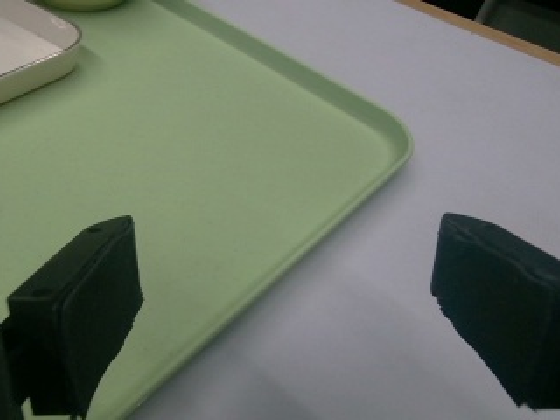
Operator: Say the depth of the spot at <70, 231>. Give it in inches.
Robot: About 6.3 in.
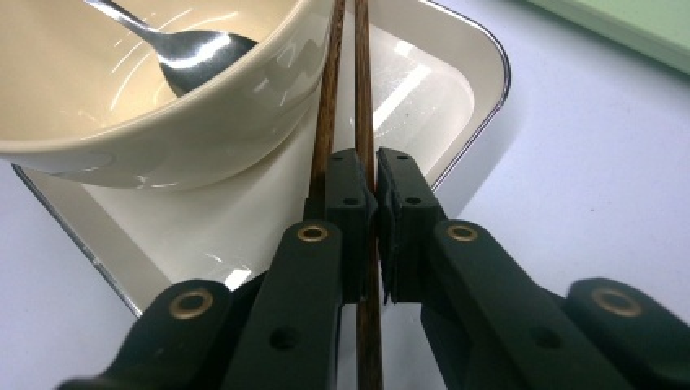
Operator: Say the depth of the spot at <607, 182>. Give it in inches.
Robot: About 4.8 in.
